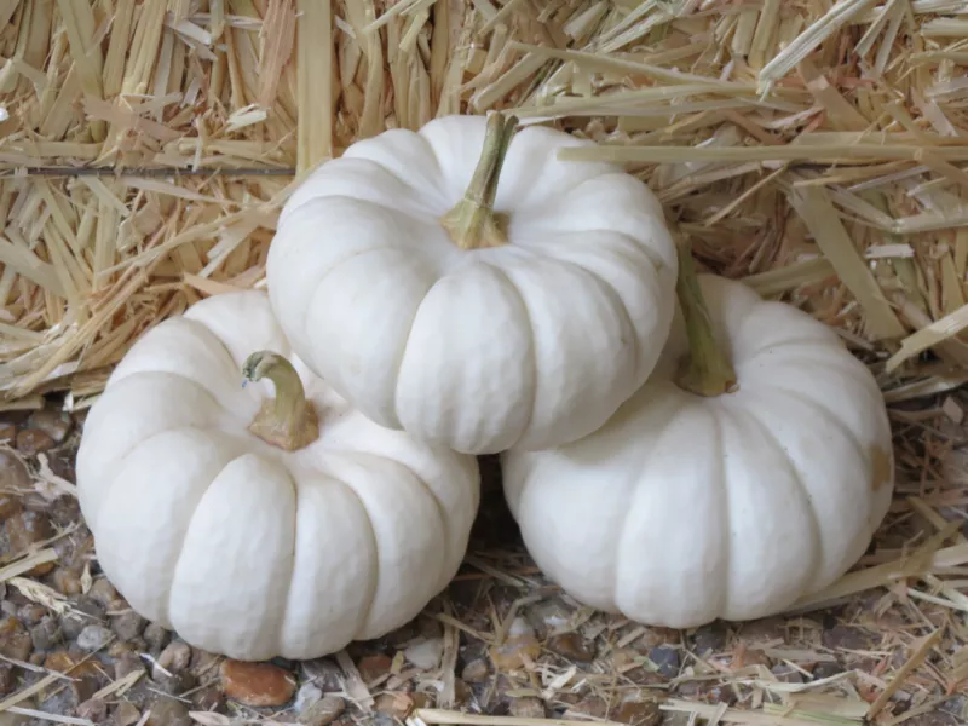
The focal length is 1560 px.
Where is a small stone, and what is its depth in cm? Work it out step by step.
Pixel: (257, 683)
Endpoints: (222, 675), (294, 691)
Apparent size = sqrt((294 - 222)^2 + (691 - 675)^2) = 74 px
True size: about 1.7 cm
Distance = focal length * true size / apparent size = 1560 * 1.7 / 74 = 35.8 cm
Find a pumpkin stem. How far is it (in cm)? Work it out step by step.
Pixel: (701, 338)
Endpoints: (681, 245), (712, 396)
Apparent size = sqrt((712 - 681)^2 + (396 - 245)^2) = 154 px
True size: about 3.7 cm
Distance = focal length * true size / apparent size = 1560 * 3.7 / 154 = 37.5 cm
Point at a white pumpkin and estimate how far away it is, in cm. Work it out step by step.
Pixel: (477, 284)
Endpoints: (270, 252), (673, 310)
Apparent size = sqrt((673 - 270)^2 + (310 - 252)^2) = 407 px
True size: about 9.1 cm
Distance = focal length * true size / apparent size = 1560 * 9.1 / 407 = 34.9 cm
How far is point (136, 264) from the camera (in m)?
0.42
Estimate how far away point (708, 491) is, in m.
0.36
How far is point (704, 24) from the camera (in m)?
0.39
